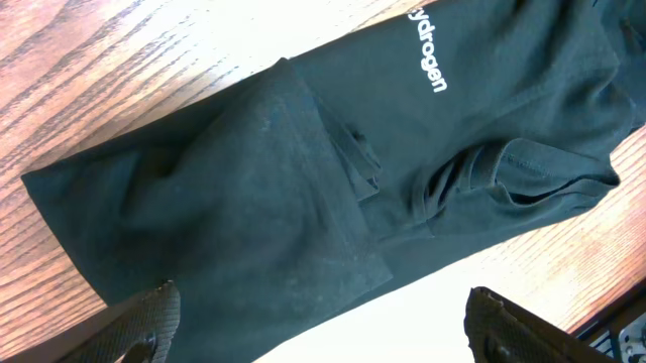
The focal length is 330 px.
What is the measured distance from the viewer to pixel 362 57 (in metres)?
0.22

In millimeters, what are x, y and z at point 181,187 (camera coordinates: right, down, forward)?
(-82, 3, 187)

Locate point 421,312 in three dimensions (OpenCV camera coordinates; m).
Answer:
(0.087, 0.117, 0.293)

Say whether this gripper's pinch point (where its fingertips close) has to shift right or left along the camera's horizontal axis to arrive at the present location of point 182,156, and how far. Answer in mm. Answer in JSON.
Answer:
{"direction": "left", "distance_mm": 80}

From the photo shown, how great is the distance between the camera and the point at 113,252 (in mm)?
190

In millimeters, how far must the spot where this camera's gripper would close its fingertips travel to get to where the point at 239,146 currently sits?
120

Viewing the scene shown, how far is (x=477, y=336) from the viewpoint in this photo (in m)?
0.09

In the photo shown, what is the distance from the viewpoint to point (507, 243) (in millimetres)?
302

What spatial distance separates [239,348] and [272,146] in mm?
141

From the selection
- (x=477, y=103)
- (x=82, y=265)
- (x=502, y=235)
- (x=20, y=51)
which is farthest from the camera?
(x=502, y=235)

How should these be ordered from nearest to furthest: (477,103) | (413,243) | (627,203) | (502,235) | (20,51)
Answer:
(20,51) → (477,103) → (413,243) → (502,235) → (627,203)

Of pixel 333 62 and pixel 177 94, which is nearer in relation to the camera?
pixel 177 94

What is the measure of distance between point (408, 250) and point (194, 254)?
165 mm

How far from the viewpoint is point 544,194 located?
0.903 feet

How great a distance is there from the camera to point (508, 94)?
249 mm

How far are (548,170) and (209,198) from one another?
26.2 cm

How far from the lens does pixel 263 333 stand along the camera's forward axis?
0.743ft

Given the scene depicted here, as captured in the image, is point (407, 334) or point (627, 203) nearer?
point (407, 334)

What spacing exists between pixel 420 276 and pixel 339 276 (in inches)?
3.31

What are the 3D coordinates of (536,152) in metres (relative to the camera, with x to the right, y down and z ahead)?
(0.168, -0.024, 0.258)

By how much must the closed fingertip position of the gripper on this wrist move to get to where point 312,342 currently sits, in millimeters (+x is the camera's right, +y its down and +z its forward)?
(-9, 98, 172)

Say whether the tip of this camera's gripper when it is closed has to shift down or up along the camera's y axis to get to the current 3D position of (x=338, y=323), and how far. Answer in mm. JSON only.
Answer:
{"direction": "down", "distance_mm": 83}

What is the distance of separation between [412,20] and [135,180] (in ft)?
0.66

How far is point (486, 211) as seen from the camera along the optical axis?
0.27 meters

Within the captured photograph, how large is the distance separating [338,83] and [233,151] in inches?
3.23

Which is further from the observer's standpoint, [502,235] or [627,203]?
[627,203]

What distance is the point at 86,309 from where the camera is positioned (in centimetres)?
20.8
